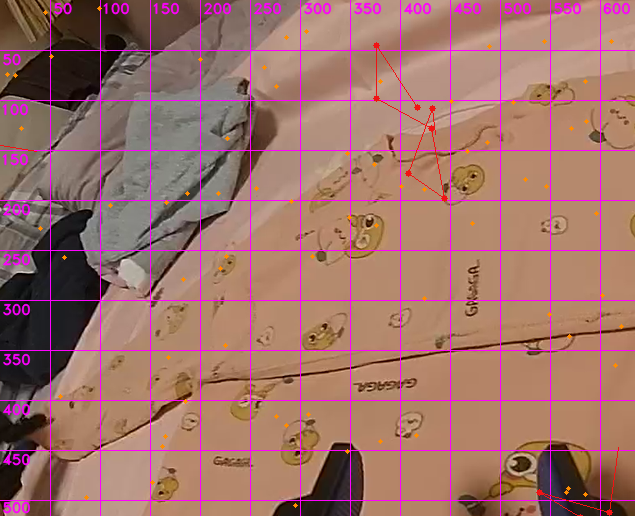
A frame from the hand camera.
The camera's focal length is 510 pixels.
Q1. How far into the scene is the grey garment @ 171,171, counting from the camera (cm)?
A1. About 58.7 centimetres

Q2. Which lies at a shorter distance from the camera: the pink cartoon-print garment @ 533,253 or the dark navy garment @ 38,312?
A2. The pink cartoon-print garment

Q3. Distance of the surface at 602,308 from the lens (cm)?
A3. About 16.5 centimetres

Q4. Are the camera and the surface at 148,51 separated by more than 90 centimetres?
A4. Yes

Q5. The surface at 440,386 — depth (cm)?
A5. About 19.5 centimetres

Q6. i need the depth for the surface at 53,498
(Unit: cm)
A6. About 43.9 centimetres

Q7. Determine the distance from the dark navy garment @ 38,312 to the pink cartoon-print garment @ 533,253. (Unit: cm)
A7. About 68.6 centimetres

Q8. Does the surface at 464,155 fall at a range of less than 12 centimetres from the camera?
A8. No

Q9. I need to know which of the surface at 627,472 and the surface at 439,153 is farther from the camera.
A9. The surface at 439,153

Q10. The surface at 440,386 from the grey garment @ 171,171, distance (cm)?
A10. About 48.0 centimetres

